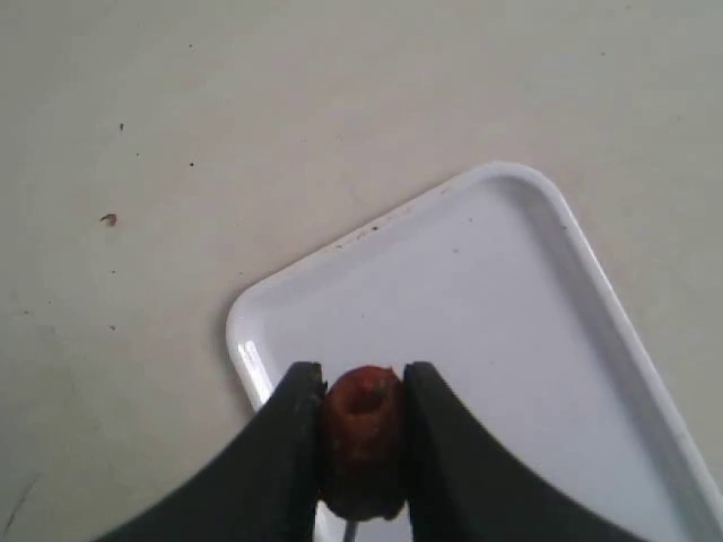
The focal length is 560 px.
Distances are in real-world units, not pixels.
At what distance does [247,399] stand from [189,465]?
0.060 m

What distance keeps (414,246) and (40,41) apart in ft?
0.869

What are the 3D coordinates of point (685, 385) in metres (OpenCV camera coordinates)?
(0.144, 0.060, 0.248)

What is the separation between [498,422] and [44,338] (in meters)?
0.287

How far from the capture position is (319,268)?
293mm

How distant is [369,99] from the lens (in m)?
0.282

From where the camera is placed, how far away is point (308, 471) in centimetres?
9.5

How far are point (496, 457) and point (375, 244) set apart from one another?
20.6 centimetres

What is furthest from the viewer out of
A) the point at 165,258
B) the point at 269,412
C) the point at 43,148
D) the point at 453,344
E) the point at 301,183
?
the point at 43,148

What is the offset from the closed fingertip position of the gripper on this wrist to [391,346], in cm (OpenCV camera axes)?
(1.5, 1.6, 16.7)

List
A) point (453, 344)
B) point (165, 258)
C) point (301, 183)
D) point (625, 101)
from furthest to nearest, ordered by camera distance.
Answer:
1. point (165, 258)
2. point (301, 183)
3. point (453, 344)
4. point (625, 101)

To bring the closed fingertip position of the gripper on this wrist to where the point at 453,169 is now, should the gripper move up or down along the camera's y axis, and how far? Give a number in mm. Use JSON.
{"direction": "up", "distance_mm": 72}

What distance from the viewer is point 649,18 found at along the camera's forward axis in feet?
0.785

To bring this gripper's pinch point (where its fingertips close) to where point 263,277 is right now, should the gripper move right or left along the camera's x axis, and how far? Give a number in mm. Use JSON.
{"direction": "left", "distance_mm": 55}

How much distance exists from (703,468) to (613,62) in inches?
7.09

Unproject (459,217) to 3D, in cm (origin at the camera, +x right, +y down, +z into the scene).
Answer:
(4.9, -1.6, 27.1)

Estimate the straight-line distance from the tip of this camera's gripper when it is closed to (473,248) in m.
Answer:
0.163

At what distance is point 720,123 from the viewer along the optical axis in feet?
0.770

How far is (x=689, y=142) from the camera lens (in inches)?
9.40

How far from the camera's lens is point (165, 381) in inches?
13.25

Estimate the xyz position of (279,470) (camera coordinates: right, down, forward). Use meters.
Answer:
(-0.011, 0.030, 0.077)

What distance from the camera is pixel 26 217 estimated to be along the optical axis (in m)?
0.360

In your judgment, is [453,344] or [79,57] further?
[79,57]

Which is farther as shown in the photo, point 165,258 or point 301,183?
point 165,258

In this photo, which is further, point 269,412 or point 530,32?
point 530,32

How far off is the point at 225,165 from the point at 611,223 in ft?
0.658

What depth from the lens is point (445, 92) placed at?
269 mm
